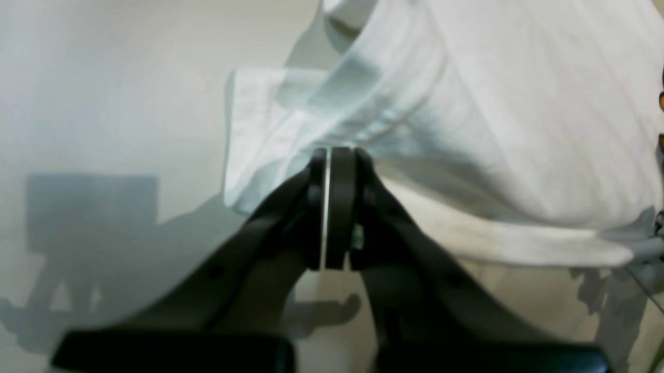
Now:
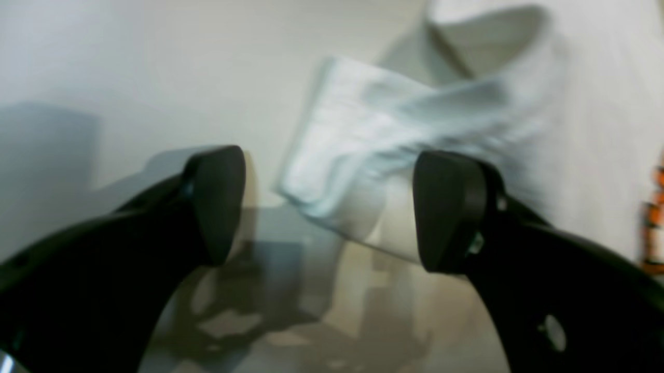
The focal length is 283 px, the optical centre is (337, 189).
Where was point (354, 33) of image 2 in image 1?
[254, 42]
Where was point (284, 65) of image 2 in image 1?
[195, 89]
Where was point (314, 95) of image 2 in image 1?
[230, 109]
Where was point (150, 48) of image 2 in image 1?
[76, 107]
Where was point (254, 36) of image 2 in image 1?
[161, 72]
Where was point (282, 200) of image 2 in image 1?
[225, 213]
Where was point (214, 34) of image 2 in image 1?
[126, 80]
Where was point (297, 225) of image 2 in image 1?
hidden
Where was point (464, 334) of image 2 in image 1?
hidden
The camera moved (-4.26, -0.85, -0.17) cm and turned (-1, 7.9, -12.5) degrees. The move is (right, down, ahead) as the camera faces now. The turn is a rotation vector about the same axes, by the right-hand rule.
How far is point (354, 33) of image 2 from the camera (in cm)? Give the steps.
Match in image 1: (254, 42)
Lens distortion: small
With the camera's turn undone = (254, 42) rotated by (1, -7.9, 12.5) degrees = (246, 9)
Disparity in x = 246 − 354 = -108 px
Pixels from centre = 246 − 337 = -91 px
Depth = (focal length × move right − pixels from centre × move ahead) / disparity = (283 × (-4.26) − (-91) × (-0.17)) / (-108) = (-1205.58 − 15.47) / (-108) = -1221.05 / (-108) = 11.3 cm
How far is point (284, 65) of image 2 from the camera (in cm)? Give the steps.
Match in image 1: (195, 89)
Lens distortion: small
With the camera's turn undone = (195, 89) rotated by (1, -7.9, 12.5) degrees = (170, 40)
Disparity in x = 170 − 284 = -114 px
Pixels from centre = 170 − 337 = -167 px
Depth = (focal length × move right − pixels from centre × move ahead) / disparity = (283 × (-4.26) − (-167) × (-0.17)) / (-114) = (-1205.58 − 28.39) / (-114) = -1233.97 / (-114) = 10.8 cm
